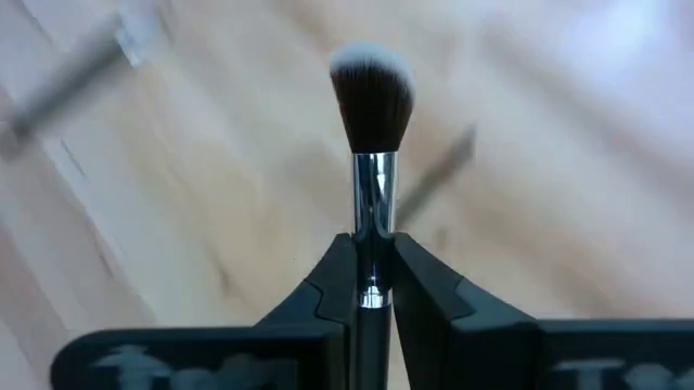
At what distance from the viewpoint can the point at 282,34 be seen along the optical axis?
228 millimetres

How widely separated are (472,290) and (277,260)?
0.138 meters

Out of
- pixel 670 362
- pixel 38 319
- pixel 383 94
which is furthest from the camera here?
pixel 38 319

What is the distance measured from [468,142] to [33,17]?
321 mm

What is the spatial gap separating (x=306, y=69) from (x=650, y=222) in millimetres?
204

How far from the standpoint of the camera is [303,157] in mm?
205

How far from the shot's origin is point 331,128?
0.207 meters

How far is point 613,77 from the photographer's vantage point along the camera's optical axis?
0.638 ft

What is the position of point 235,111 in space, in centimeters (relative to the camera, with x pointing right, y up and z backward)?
(-6.8, 5.0, -21.8)

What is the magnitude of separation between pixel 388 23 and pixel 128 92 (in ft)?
0.577

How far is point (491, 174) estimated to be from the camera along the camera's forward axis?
7.45 inches

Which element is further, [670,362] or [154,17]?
[154,17]

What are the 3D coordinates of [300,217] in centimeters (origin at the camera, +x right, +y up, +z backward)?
(-2.4, -1.4, -19.6)

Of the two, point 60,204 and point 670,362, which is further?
point 60,204

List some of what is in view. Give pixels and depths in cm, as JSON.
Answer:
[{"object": "brush", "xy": [371, 120], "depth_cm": 9.1}]

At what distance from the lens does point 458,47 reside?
211 millimetres

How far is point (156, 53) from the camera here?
0.236 meters

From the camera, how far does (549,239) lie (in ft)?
0.582
